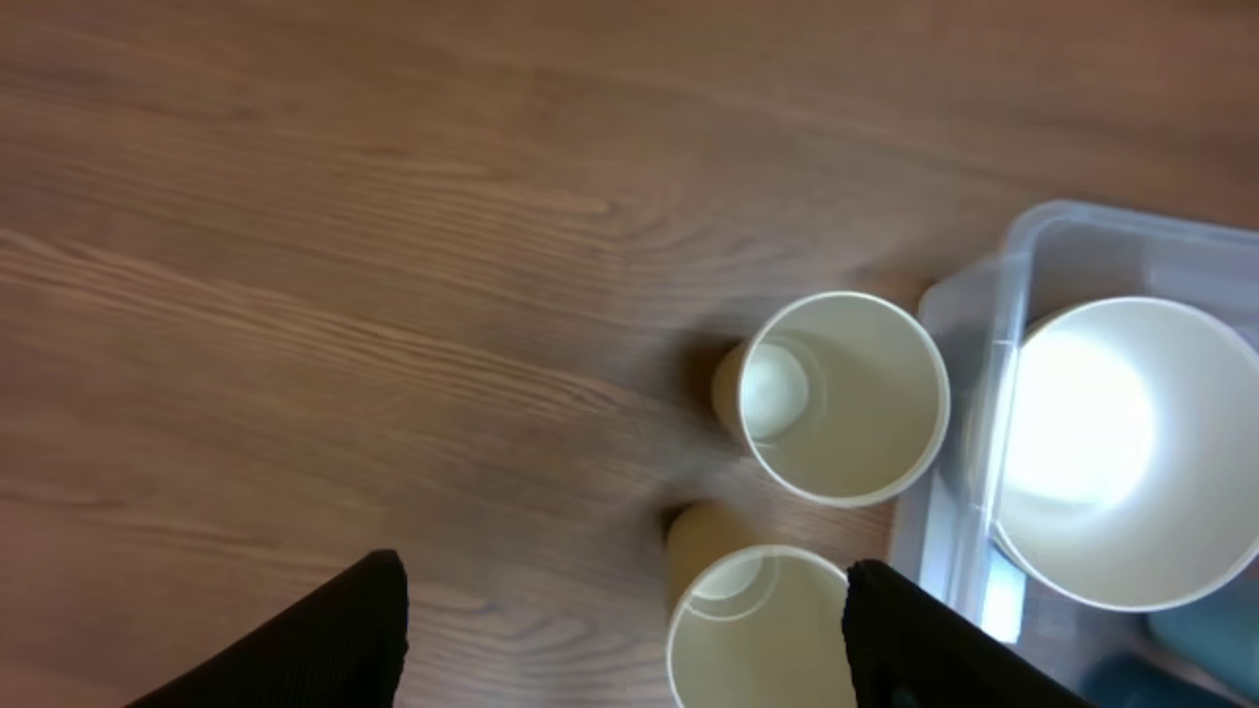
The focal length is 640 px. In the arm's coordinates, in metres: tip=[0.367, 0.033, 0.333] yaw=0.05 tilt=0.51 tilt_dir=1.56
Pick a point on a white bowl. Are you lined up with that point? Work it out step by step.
White bowl: pixel (1130, 490)
Spot straight below the gripper: (615, 433)
Error right in the picture ≈ 0.326 m
Error up in the picture ≈ -0.033 m
Picture right, in the arm's axes = (cos(yaw), sin(yaw)) = (cos(0.05), sin(0.05)) = (0.999, 0.050)
Picture up, in the arm's axes = (-sin(yaw), cos(yaw)) = (-0.050, 0.999)
Move = error right × picture right + error up × picture up = 0.326 × (0.999, 0.050) + (-0.033) × (-0.050, 0.999) = (0.327, -0.017) m
Target = tip + move = (0.367, 0.033) + (0.327, -0.017) = (0.694, 0.016) m
Distance to move = √(0.327² + (-0.017)²) = 0.327 m
Lined up (within 0.02 m)? 0.327 ≥ 0.02, so no
